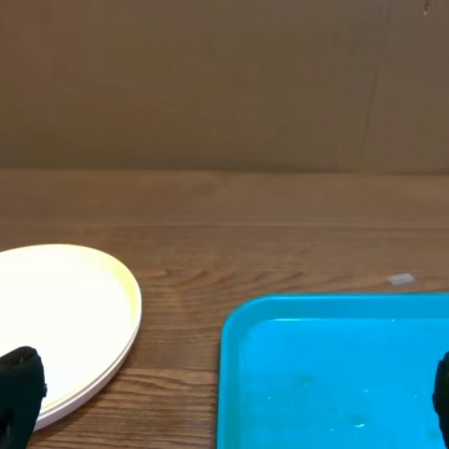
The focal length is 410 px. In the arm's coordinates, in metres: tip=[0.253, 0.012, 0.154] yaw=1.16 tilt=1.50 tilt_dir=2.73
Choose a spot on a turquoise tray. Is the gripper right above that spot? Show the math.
Turquoise tray: pixel (331, 356)
Where the gripper would land: below the image
Offset right in the image ~ 0.073 m
Offset up in the image ~ 0.152 m
Image right, in the arm's axes = (cos(yaw), sin(yaw)) = (cos(1.16), sin(1.16)) = (0.399, 0.917)
Image up, in the arm's axes = (-sin(yaw), cos(yaw)) = (-0.917, 0.399)
Move = offset right * image right + offset up * image up = 0.073 * (0.399, 0.917) + 0.152 * (-0.917, 0.399) = (-0.110, 0.128) m
New position = tip + move = (0.253, 0.012) + (-0.110, 0.128) = (0.143, 0.140) m
Length of the move = sqrt((-0.110)**2 + 0.128**2) = 0.169 m
Lined up (within 0.02 m)? 0.169 >= 0.02, so no
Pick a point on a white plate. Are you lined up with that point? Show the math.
White plate: pixel (45, 297)
Where the gripper would land: below the image
Offset right in the image ~ -0.170 m
Offset up in the image ~ 0.211 m
Image right, in the arm's axes = (cos(yaw), sin(yaw)) = (cos(1.16), sin(1.16)) = (0.399, 0.917)
Image up, in the arm's axes = (-sin(yaw), cos(yaw)) = (-0.917, 0.399)
Move = offset right * image right + offset up * image up = -0.170 * (0.399, 0.917) + 0.211 * (-0.917, 0.399) = (-0.261, -0.072) m
New position = tip + move = (0.253, 0.012) + (-0.261, -0.072) = (-0.008, -0.060) m
Length of the move = sqrt((-0.261)**2 + (-0.072)**2) = 0.271 m
Lined up (within 0.02 m)? 0.271 >= 0.02, so no
